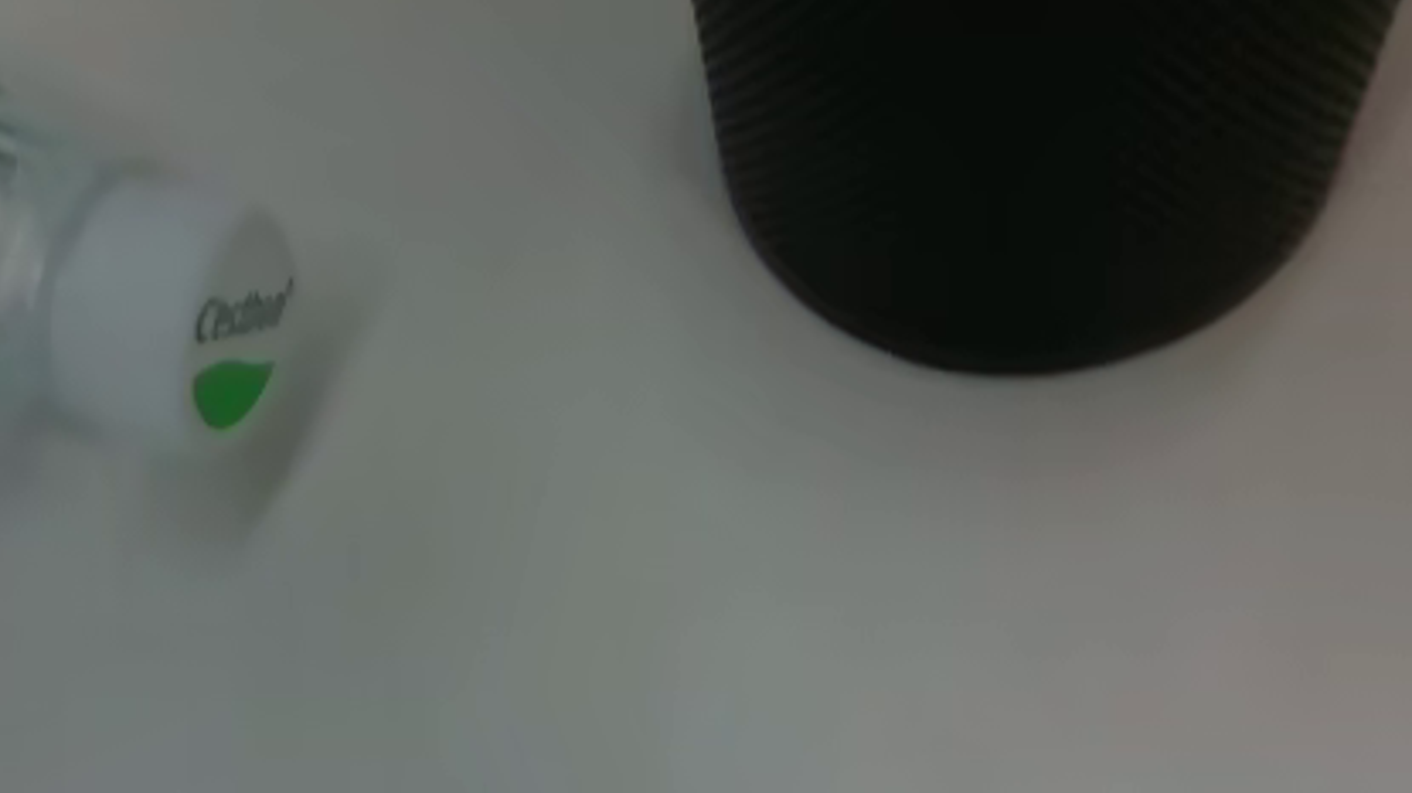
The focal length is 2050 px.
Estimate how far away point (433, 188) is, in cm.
28.4
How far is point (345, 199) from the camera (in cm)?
28.7
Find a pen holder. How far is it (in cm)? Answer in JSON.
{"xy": [1042, 73], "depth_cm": 19.5}
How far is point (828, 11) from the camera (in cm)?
19.8
